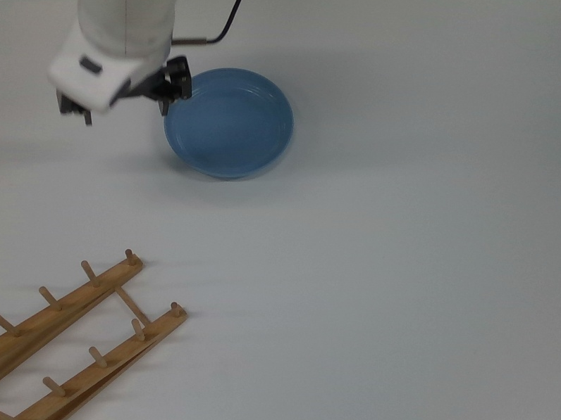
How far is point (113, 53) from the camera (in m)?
0.572
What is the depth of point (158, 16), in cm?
52.8
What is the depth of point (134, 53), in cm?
57.3
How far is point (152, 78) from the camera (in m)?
0.651
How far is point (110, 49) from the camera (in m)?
0.566
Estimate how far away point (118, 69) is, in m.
0.579
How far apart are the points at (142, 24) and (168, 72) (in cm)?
17.6
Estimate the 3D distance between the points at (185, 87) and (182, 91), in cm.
0.8
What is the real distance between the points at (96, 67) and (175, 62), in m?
0.148
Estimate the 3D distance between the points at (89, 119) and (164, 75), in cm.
11.6
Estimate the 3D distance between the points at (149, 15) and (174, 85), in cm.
23.5
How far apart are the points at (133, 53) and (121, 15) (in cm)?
6.1
